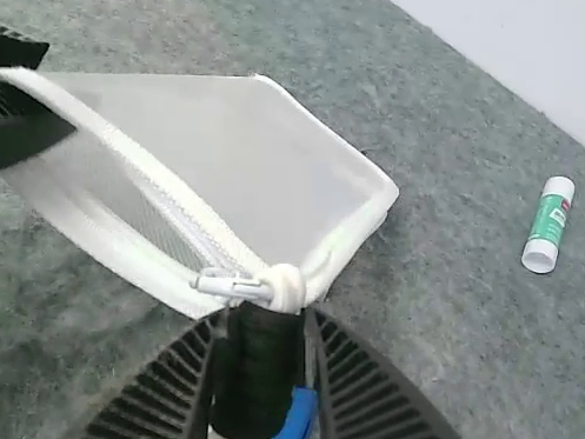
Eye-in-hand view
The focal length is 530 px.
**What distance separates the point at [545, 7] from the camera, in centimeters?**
55.1 cm

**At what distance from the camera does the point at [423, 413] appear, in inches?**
3.5 in

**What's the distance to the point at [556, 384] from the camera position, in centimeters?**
37.6 cm

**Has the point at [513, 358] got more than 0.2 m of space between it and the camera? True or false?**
true

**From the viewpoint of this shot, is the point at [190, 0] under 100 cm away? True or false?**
true

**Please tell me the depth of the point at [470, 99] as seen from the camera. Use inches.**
22.0 in

